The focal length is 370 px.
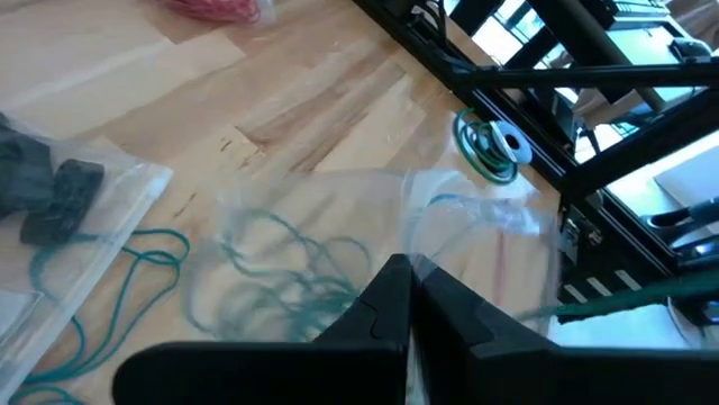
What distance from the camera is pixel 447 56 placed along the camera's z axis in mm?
512

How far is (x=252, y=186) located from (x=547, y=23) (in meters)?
0.633

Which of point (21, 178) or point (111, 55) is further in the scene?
point (111, 55)

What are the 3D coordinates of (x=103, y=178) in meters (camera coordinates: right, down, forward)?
(-0.174, -0.018, 0.242)

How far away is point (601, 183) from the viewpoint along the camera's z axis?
495 millimetres

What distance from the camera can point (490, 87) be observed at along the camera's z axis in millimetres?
501

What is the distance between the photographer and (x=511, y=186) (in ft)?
1.585

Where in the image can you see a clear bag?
(472,221)

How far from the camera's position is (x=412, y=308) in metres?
0.081

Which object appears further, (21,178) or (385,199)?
(385,199)

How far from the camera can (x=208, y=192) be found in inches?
11.06

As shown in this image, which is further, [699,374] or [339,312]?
[339,312]

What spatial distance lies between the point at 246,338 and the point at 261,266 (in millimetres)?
52

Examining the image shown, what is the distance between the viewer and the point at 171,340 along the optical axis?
224 millimetres

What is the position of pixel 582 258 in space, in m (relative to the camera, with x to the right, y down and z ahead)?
(0.344, 0.082, 0.566)

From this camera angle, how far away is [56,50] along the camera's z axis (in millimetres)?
275

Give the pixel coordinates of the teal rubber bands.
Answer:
(281, 277)

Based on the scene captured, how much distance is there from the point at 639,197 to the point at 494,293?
2610mm

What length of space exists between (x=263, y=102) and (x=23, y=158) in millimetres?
188
